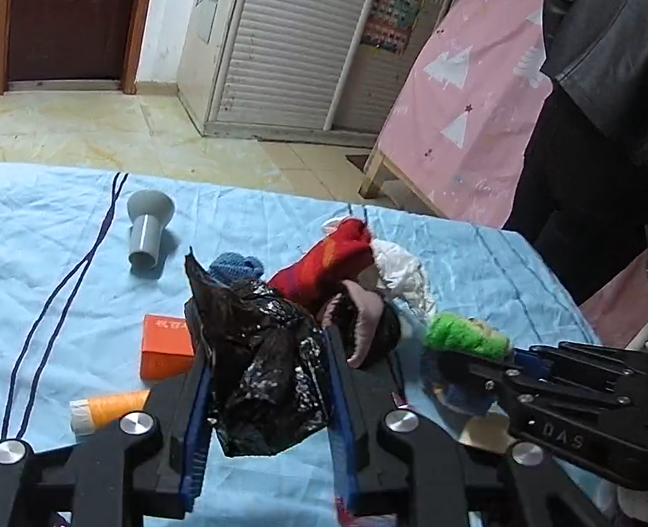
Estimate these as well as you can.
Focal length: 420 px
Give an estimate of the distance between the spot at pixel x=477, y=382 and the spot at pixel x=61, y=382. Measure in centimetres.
22.3 cm
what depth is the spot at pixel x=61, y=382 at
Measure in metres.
0.186 m
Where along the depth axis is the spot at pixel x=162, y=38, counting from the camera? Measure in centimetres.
218.0 cm
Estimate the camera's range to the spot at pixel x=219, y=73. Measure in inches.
75.2 in
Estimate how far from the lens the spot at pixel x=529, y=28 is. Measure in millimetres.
1378 mm
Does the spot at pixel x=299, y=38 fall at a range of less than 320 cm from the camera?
yes
